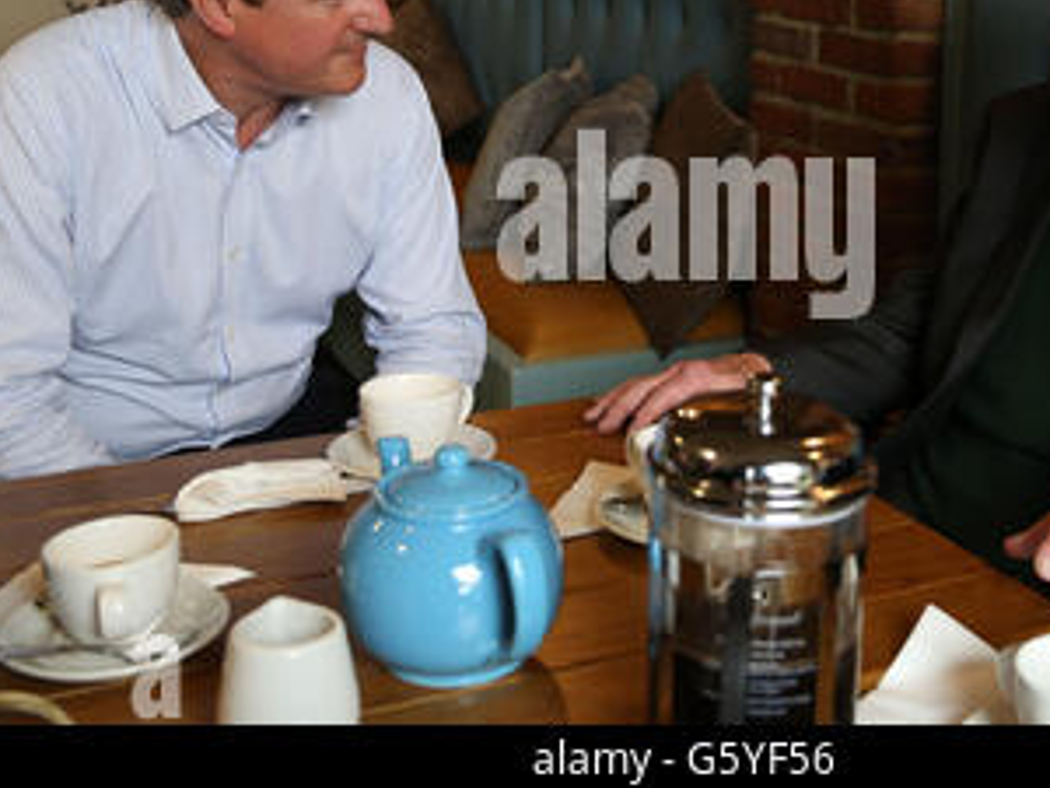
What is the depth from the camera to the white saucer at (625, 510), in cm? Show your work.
Edges: (627, 482), (627, 543)
True span parallel to the image plane ≈ 5.0 cm
Span in pixels = 543 - 482 = 61 px
Focal length ≈ 1420 px
Depth = focal length · true span / span in pixels = 1420 · 5.0 / 61 = 116.4 cm
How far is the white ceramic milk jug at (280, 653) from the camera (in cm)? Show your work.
Edges: (218, 688), (361, 689)
True span parallel to the image plane ≈ 8.1 cm
Span in pixels = √((361 - 218)² + (689 - 688)²) = 143 px
Depth = focal length · true span / span in pixels = 1420 · 8.1 / 143 = 80.4 cm
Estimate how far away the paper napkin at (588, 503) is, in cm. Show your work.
Edges: (619, 464), (565, 540)
True span parallel to the image plane ≈ 8.1 cm
Span in pixels = √((619 - 565)² + (540 - 464)²) = 93 px
Depth = focal length · true span / span in pixels = 1420 · 8.1 / 93 = 123.7 cm
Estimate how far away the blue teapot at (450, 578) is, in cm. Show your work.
Edges: (450, 445), (450, 689)
True span parallel to the image plane ≈ 15.1 cm
Span in pixels = 689 - 445 = 244 px
Depth = focal length · true span / span in pixels = 1420 · 15.1 / 244 = 87.9 cm
